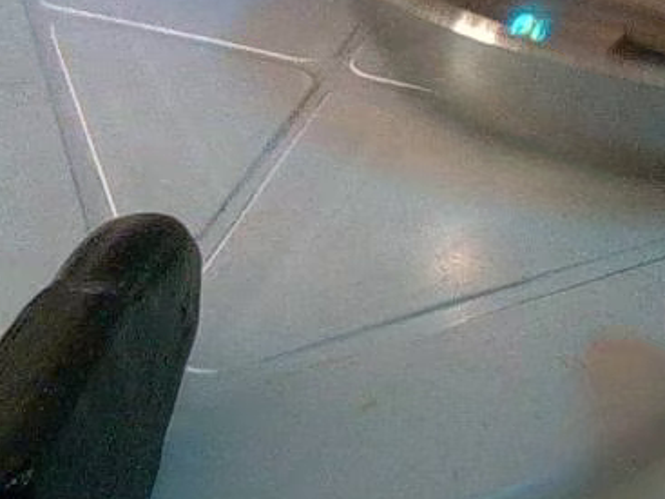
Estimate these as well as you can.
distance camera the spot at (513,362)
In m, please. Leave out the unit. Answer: 0.116
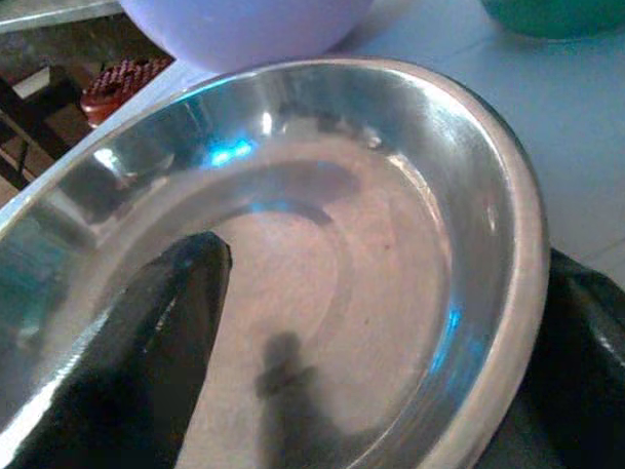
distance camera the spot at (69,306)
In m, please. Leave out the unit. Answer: 0.163
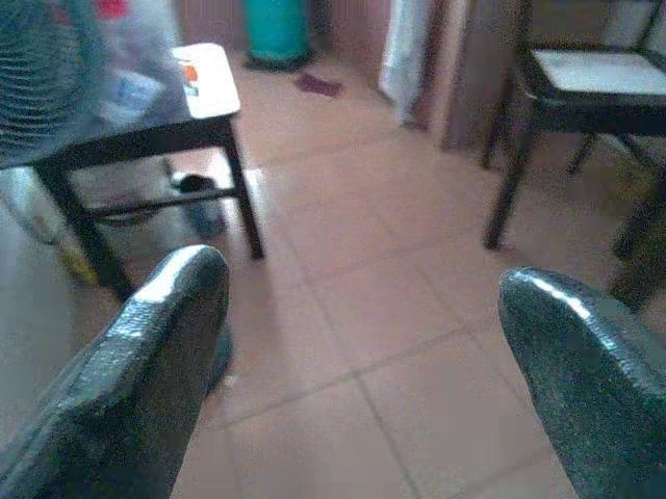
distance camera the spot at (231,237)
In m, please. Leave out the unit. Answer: 1.133
